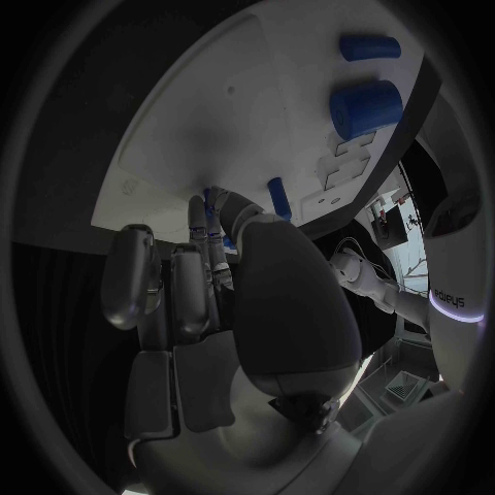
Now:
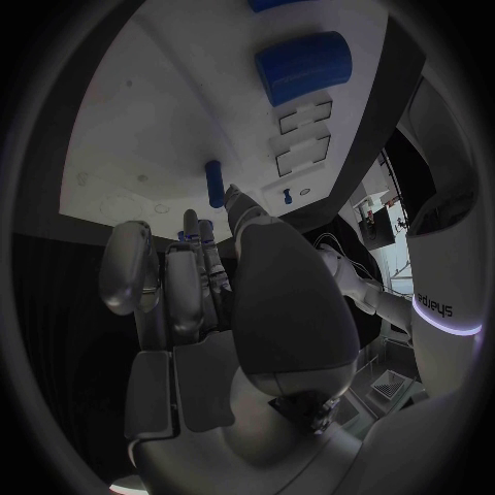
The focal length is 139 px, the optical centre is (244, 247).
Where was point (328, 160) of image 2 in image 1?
[362, 175]
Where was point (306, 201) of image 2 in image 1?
[333, 208]
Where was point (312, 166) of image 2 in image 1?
[349, 180]
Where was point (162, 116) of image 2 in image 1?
[250, 131]
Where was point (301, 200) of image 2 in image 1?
[330, 208]
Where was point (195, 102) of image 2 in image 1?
[282, 124]
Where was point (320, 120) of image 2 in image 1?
[364, 145]
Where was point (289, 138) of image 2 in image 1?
[339, 160]
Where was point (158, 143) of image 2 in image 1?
[236, 157]
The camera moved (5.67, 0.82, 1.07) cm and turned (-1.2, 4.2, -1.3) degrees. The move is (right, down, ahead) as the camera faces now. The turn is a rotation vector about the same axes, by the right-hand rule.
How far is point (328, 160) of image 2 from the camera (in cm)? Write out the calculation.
In image 1: (362, 175)
Lens distortion: too large to triangulate
Depth by eye ≈ 18.4 cm
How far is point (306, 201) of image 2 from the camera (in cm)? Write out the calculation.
In image 1: (333, 208)
Lens distortion: too large to triangulate
Depth by eye ≈ 31.9 cm
